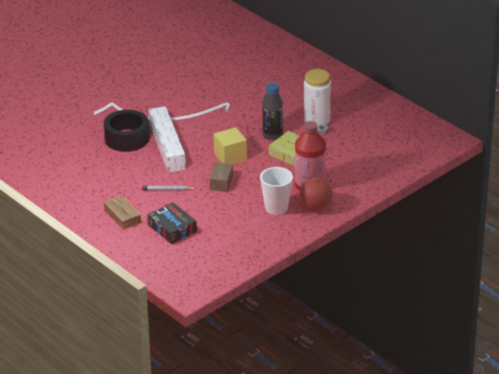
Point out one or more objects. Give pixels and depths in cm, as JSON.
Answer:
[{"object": "pen", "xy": [165, 188], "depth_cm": 422.6}, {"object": "cup", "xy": [276, 189], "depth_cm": 410.3}]

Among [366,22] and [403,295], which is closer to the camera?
[366,22]

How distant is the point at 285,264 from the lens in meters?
4.04

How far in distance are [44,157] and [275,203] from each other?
58.1cm

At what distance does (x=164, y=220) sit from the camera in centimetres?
409.0

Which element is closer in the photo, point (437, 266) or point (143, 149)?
point (143, 149)

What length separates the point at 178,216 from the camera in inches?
161.46

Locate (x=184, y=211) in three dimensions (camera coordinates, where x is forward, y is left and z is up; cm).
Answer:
(411.6, 14.3, -5.4)

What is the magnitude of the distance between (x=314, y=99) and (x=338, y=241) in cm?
70.7

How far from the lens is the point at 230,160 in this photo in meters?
4.30

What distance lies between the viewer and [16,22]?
4.82m

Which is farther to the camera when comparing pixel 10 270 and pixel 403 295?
pixel 403 295

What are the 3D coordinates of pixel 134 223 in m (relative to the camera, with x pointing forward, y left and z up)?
(4.126, 0.252, -0.080)

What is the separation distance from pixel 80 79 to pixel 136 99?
16.6 cm

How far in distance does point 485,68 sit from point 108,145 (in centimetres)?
88.4

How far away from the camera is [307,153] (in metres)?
4.15

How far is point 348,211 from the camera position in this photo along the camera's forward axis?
13.658 feet

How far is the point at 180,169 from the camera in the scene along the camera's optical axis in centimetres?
429.2
